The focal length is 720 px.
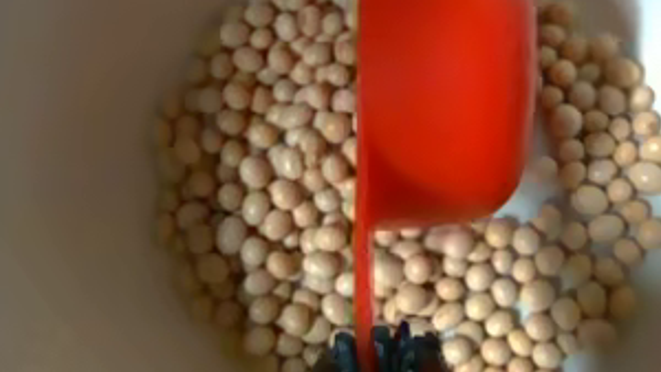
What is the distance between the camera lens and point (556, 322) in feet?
0.525

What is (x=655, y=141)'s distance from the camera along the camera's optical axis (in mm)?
160

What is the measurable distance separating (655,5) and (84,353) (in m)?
0.137

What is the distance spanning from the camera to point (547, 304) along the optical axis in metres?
0.160

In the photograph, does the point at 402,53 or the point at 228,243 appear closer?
the point at 402,53

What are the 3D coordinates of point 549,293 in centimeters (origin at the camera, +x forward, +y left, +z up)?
(16.0, -4.9, -2.4)

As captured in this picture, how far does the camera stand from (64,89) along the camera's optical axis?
0.478 ft

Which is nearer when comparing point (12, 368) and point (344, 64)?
point (12, 368)

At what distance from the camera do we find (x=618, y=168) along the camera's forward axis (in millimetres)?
163

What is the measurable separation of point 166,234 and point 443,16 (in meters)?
0.091

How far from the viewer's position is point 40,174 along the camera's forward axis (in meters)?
0.142

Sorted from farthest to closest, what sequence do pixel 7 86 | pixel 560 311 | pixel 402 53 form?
1. pixel 560 311
2. pixel 7 86
3. pixel 402 53

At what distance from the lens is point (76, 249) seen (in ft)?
0.482

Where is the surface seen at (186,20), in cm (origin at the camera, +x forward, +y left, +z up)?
(17.0, 3.4, 3.9)

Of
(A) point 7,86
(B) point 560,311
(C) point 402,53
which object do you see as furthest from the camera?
(B) point 560,311

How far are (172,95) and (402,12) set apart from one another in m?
0.083

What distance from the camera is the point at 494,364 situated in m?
0.159

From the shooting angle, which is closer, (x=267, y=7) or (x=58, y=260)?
(x=58, y=260)

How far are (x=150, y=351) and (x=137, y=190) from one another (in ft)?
0.123

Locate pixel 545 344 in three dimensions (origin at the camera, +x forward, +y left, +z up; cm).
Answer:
(15.9, -4.8, -3.5)

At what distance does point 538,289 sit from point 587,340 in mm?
15

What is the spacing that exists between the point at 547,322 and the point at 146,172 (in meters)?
0.098

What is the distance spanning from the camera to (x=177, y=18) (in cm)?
16.7
